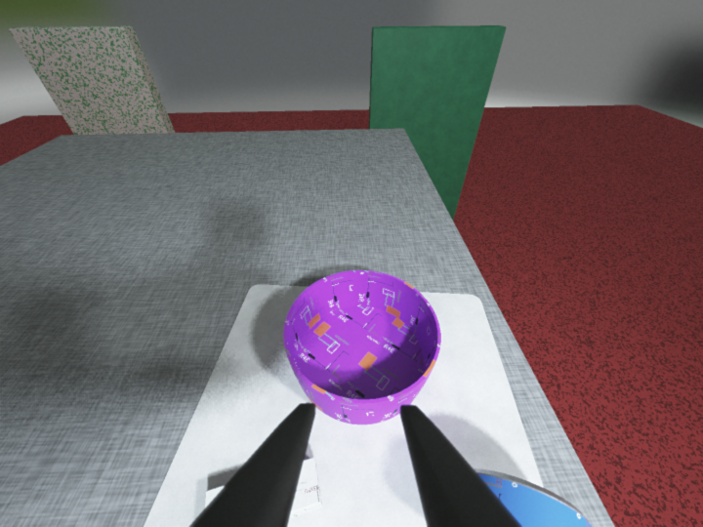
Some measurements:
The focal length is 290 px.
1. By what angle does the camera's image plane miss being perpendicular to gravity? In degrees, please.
48
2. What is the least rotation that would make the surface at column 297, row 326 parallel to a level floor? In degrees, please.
85
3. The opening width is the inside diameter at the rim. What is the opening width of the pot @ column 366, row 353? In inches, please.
5.9
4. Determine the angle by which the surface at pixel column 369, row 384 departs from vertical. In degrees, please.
90
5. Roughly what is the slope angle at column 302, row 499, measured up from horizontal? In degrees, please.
0
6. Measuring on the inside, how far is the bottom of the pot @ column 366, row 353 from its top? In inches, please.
2.3
